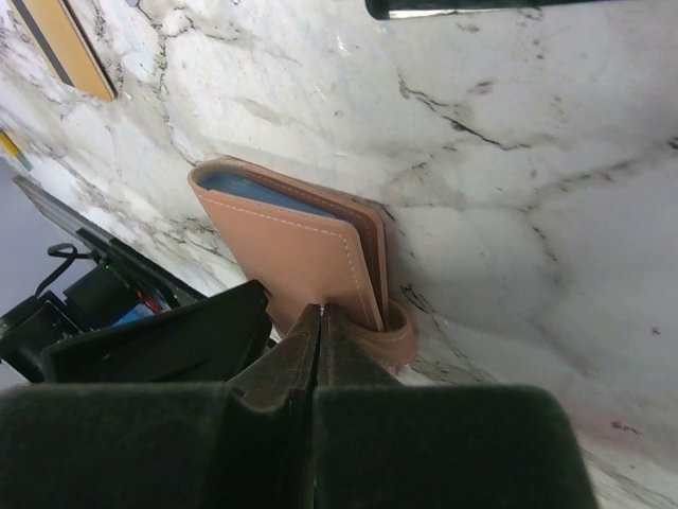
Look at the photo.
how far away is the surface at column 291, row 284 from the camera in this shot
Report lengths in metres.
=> Roughly 0.157m
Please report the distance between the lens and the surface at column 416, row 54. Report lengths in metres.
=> Roughly 0.082m
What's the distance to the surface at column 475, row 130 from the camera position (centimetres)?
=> Roughly 8.5cm
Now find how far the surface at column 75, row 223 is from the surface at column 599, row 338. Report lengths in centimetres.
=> Roughly 58.7cm
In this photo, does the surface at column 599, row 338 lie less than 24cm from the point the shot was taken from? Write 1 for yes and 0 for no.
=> 1
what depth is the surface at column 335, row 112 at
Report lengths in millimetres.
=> Roughly 107mm
